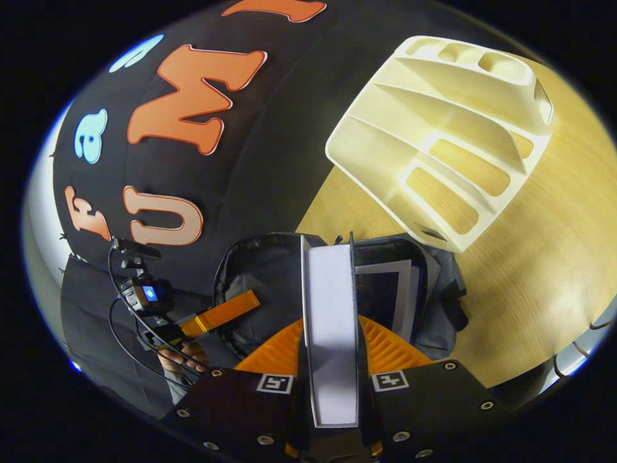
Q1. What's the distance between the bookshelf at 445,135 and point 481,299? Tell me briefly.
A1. About 33.7 cm, straight-line.

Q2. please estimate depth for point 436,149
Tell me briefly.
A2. Estimated at 31.2 cm.

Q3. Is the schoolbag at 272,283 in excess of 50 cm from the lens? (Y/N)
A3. N.

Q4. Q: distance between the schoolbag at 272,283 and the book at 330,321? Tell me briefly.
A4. About 14.5 cm.

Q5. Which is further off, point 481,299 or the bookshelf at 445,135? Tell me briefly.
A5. Farther: the bookshelf at 445,135

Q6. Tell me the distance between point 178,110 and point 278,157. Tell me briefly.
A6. Around 34.4 cm, point to point.

